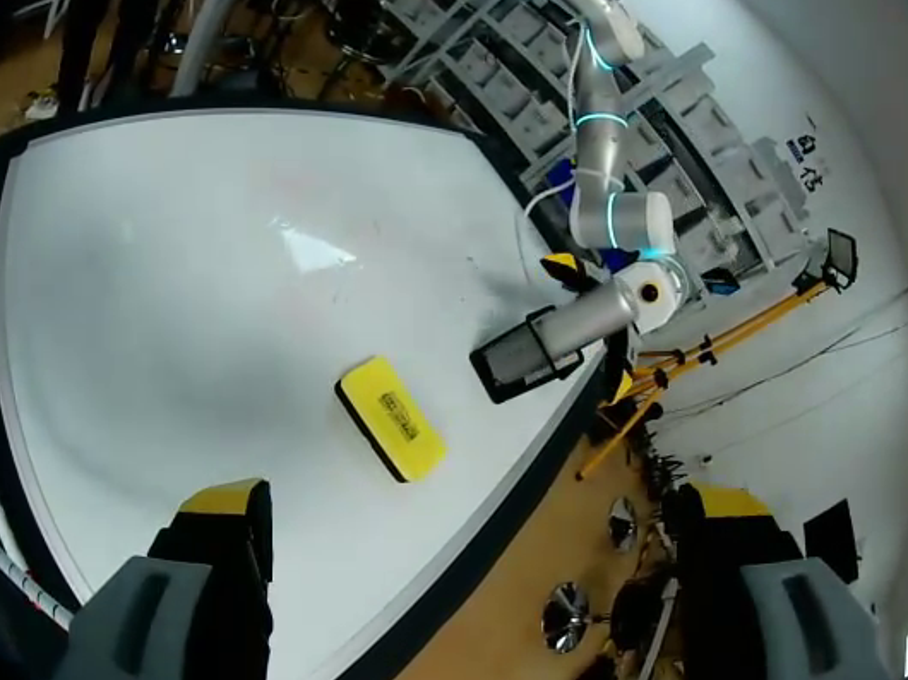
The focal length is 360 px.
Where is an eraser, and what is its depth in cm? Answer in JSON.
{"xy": [393, 420], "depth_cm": 29.6}
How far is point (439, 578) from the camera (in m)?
0.27
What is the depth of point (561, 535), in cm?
148.7
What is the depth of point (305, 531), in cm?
22.1
